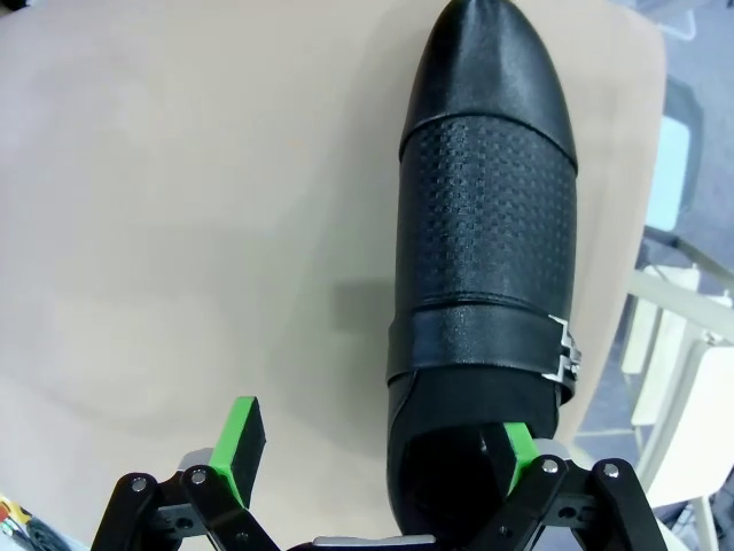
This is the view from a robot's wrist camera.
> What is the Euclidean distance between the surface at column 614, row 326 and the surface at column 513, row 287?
My estimate is 12.8 cm.
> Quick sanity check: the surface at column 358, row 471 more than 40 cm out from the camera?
no
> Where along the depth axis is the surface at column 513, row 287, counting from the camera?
It's roughly 13.7 cm from the lens.
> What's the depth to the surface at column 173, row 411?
The surface at column 173, row 411 sits about 26.5 cm away.
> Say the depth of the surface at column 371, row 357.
Close to 23.4 cm.
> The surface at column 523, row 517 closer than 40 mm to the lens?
no
